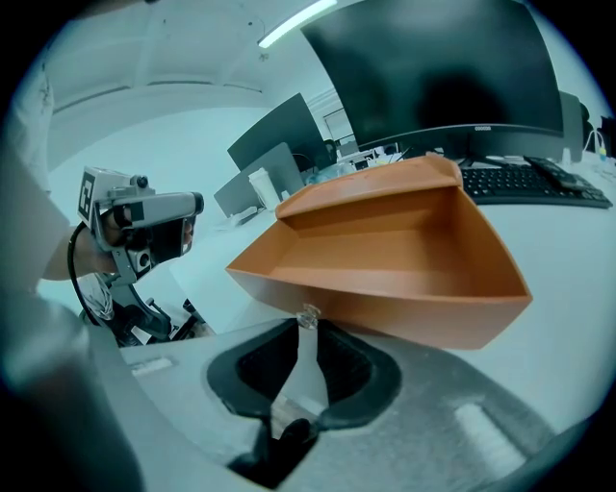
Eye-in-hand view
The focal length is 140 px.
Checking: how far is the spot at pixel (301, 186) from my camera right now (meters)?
0.645 m

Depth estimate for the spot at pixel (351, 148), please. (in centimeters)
297.5 cm

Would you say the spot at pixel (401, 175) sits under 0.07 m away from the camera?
no

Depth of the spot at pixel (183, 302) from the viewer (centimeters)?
138.1 cm

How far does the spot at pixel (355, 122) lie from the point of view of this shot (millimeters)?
273 mm

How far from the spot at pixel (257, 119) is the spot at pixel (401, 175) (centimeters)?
357.8 cm

